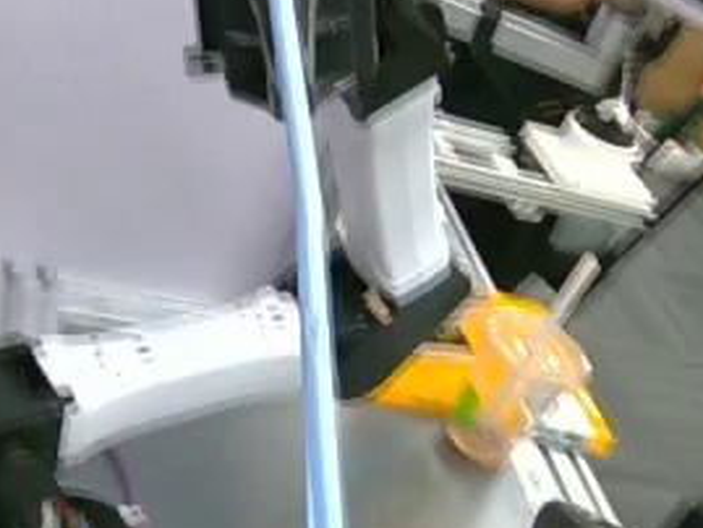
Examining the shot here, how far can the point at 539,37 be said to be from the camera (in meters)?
0.938

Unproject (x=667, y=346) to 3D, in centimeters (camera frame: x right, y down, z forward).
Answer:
(94.3, 25.2, 312.0)

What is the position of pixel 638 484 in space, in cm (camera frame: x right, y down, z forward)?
(68.8, 53.1, 245.3)

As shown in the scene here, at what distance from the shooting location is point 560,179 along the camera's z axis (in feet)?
4.792

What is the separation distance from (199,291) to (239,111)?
0.618ft

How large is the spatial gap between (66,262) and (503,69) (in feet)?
2.796

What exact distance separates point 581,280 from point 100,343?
0.398 meters

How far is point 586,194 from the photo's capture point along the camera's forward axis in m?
1.457

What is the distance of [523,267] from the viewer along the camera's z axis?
1587 millimetres

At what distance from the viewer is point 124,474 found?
741 millimetres

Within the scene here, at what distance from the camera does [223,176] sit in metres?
0.895

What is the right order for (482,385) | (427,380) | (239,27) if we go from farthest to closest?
(427,380) > (482,385) > (239,27)

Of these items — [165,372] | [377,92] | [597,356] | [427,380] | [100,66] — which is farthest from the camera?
[597,356]

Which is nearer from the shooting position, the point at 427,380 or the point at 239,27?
the point at 239,27

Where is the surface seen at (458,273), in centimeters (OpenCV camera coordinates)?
(7.3, 0.8, 71.4)

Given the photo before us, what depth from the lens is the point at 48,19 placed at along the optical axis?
0.785 metres

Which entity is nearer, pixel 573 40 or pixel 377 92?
pixel 377 92

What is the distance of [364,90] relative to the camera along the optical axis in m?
0.543

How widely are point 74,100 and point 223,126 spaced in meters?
0.123

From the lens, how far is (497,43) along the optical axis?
3.090 feet

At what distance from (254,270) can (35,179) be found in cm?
21.7

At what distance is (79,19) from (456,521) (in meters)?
0.500

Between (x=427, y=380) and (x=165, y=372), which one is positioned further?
(x=427, y=380)
